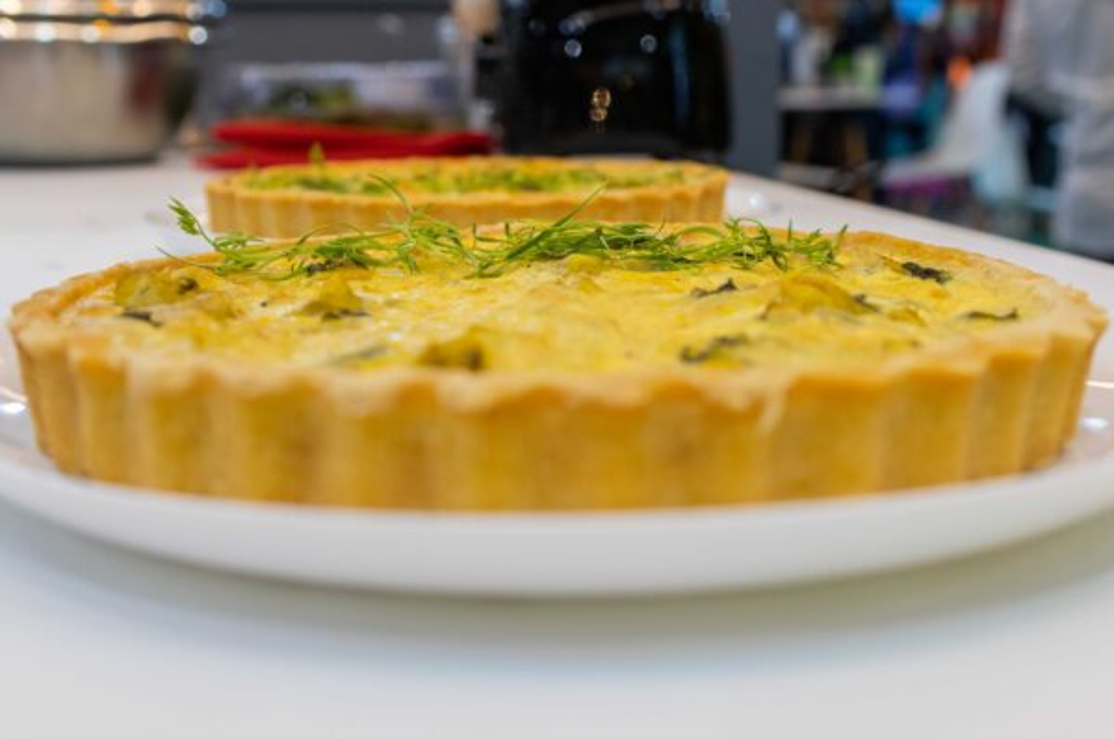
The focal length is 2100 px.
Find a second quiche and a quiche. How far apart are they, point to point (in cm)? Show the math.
Second quiche: pixel (463, 194), depth ~ 89.4 cm
Quiche: pixel (554, 366), depth ~ 48.6 cm
Difference across the image ~ 8.4 cm
Depth difference = 89.4 - 48.6 = 40.8 cm
Distance = sqrt(difference across the image**2 + depth difference**2) = sqrt(8.4**2 + 40.8**2) = 41.7 cm
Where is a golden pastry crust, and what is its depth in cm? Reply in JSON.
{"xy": [561, 413], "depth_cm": 45.3}
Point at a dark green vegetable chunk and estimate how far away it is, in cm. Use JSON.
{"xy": [712, 350], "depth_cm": 50.2}
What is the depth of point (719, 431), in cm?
45.6
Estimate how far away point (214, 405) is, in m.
0.475
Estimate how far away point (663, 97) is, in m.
1.171
